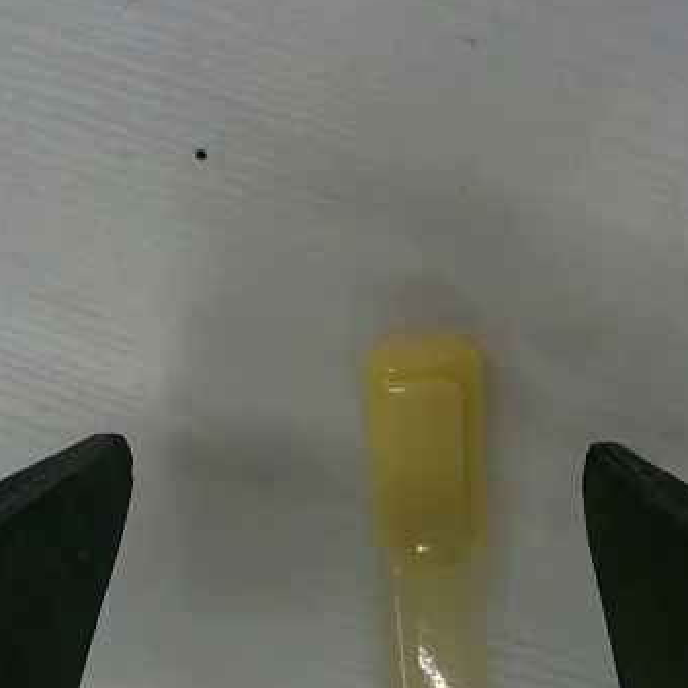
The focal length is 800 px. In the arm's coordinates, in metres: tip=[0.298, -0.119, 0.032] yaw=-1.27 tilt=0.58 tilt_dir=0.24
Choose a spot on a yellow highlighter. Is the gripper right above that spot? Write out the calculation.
Yellow highlighter: pixel (422, 381)
Where the gripper would land: (352, 420)
Error right in the picture ≈ 0.013 m
Error up in the picture ≈ 0.013 m
Picture right, in the arm's axes = (cos(yaw), sin(yaw)) = (cos(-1.27), sin(-1.27)) = (0.296, -0.955)
Picture up, in the arm's axes = (-sin(yaw), cos(yaw)) = (0.955, 0.296)
Move = error right · picture right + error up · picture up = 0.013 · (0.296, -0.955) + 0.013 · (0.955, 0.296) = (0.016, -0.009) m
New position = tip + move = (0.298, -0.119) + (0.016, -0.009) = (0.314, -0.128) m
Length of the move = √(0.016² + (-0.009)²) = 0.018 m
Lined up (within 0.02 m)? 0.018 < 0.02, so yes
